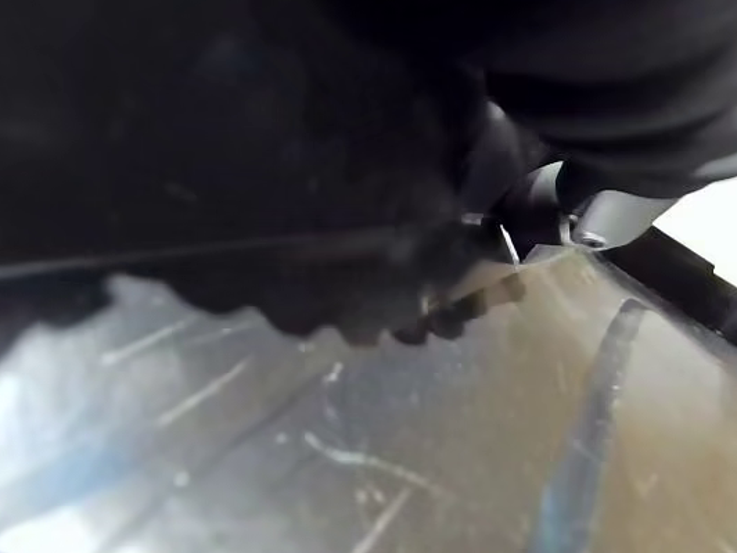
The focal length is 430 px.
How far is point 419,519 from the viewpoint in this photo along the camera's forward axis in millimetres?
79

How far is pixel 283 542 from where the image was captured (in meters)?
0.06

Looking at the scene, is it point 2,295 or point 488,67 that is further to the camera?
point 488,67

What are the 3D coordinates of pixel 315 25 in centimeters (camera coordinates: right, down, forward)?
(-0.9, -4.3, 7.6)

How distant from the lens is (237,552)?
6.0cm

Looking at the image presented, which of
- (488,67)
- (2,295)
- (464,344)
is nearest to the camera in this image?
(2,295)

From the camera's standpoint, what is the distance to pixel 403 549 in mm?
74

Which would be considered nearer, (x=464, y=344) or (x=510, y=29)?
(x=510, y=29)

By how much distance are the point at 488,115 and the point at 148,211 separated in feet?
0.29

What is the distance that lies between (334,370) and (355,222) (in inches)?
1.53

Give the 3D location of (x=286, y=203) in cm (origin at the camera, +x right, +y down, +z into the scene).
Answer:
(-1.7, -1.5, 9.0)

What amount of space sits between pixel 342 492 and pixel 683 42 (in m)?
0.09

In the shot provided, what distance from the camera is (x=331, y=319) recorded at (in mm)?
94

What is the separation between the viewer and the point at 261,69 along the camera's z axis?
7.4cm

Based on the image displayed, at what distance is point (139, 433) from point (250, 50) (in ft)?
0.20

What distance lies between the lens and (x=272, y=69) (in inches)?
2.97

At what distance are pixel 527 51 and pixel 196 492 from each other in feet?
0.28

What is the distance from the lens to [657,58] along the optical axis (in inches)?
2.58

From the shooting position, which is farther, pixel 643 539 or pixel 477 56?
pixel 643 539

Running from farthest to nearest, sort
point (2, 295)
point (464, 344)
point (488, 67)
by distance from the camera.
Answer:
point (464, 344) > point (488, 67) > point (2, 295)

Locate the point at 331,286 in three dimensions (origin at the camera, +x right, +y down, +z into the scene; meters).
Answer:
(-0.008, 0.002, 0.099)

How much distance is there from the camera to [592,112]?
3.14 inches

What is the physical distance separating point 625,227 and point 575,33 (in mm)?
72
